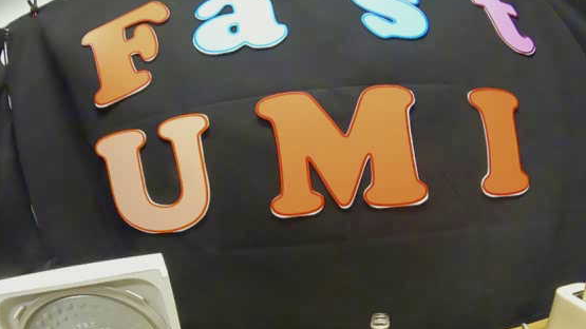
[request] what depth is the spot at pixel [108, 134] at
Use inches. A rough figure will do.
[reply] 34 inches
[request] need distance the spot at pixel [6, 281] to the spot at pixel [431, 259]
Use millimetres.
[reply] 812 millimetres
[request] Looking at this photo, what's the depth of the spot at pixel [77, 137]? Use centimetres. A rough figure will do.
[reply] 89 centimetres
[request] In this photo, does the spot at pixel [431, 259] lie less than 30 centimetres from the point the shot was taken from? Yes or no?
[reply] no
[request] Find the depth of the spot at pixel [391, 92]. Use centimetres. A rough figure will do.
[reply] 76 centimetres
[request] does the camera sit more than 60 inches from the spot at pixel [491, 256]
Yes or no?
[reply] no
